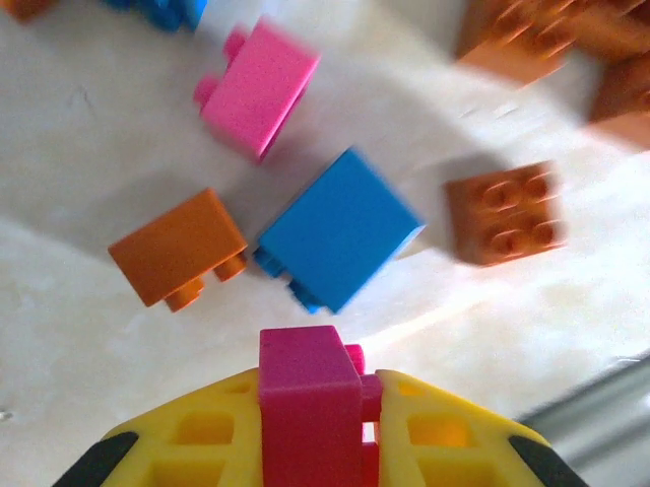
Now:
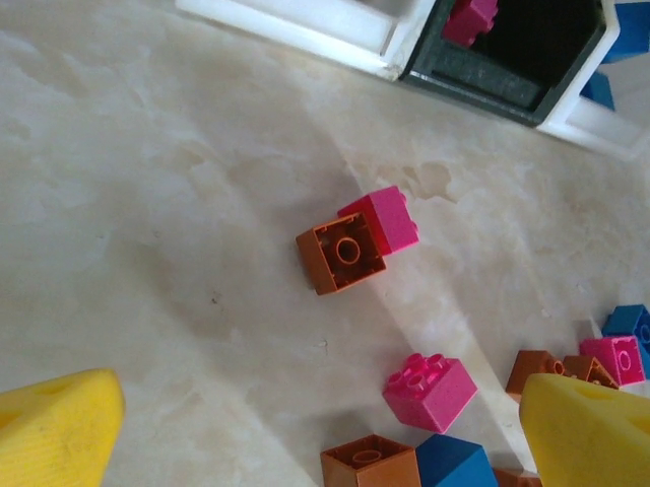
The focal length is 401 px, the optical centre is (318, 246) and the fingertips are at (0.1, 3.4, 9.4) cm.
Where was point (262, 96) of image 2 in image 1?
out of view
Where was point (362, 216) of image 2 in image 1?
out of view
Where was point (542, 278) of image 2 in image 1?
out of view
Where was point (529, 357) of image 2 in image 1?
out of view
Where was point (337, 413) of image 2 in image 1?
[146, 184]
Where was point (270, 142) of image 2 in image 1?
out of view
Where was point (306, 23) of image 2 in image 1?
out of view
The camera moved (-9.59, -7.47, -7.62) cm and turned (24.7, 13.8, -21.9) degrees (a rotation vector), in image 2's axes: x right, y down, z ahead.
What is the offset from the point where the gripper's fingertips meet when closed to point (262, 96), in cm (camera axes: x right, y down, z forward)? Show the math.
Match in image 1: out of view, so can't triangulate
Estimated depth ≈ 21.3 cm
Right of the camera = (x - centre x) · depth / focal length = (262 - 318) · 21.3 / 401 = -3.0 cm
Down from the camera = (y - centre y) · depth / focal length = (96 - 246) · 21.3 / 401 = -8.0 cm
Offset = (right, down, depth) - fingertips = (-3.0, -8.0, 21.3) - (0.1, 3.4, 9.4) = (-3.1, -11.4, 11.9) cm
Would closing now pinch that exact spot? no
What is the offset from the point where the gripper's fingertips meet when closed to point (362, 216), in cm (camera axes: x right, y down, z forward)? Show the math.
Match in image 1: out of view, so can't triangulate
Estimated depth ≈ 19.7 cm
Right of the camera = (x - centre x) · depth / focal length = (362 - 318) · 19.7 / 401 = 2.2 cm
Down from the camera = (y - centre y) · depth / focal length = (216 - 246) · 19.7 / 401 = -1.5 cm
Offset = (right, down, depth) - fingertips = (2.2, -1.5, 19.7) - (0.1, 3.4, 9.4) = (2.1, -4.9, 10.3) cm
Would closing now pinch that exact spot? no
